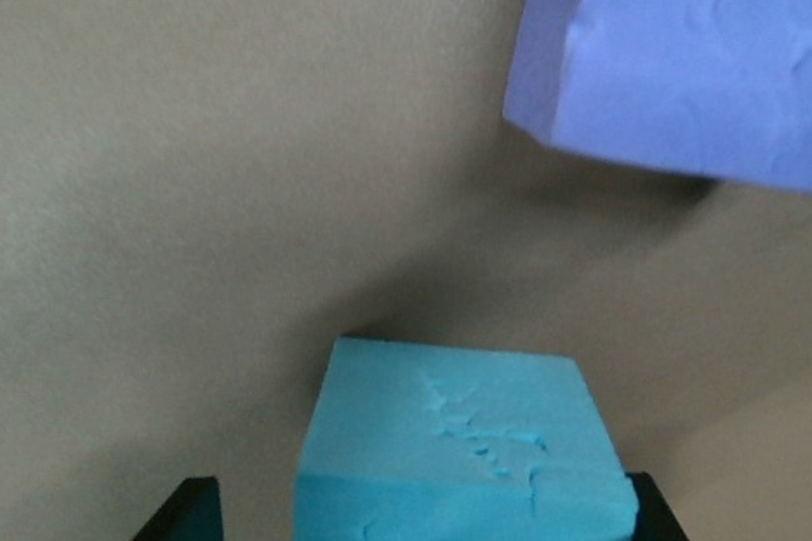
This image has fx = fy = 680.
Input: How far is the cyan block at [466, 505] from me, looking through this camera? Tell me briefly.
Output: The range from the camera to the cyan block at [466, 505] is 4.6 in.
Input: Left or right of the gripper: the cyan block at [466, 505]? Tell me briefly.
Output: The cyan block at [466, 505] lies to the gripper's right.
